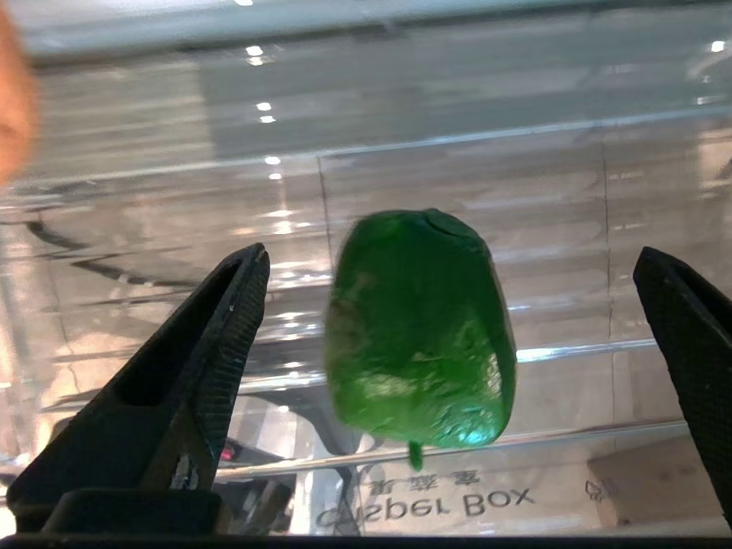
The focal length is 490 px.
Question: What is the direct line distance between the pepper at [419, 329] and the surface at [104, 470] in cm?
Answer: approx. 9.4 cm

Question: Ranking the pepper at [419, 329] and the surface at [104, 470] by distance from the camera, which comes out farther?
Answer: the pepper at [419, 329]

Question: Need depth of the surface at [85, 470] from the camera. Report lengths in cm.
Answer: approx. 6.8 cm

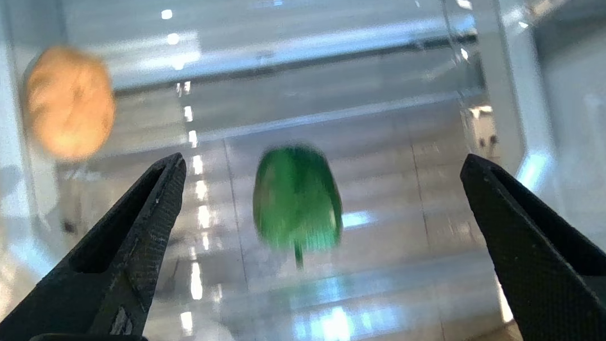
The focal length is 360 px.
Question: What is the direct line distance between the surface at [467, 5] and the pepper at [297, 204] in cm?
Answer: approx. 27.7 cm

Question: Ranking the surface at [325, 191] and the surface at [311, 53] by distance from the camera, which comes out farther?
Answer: the surface at [311, 53]

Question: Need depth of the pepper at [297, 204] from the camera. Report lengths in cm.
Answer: approx. 25.9 cm

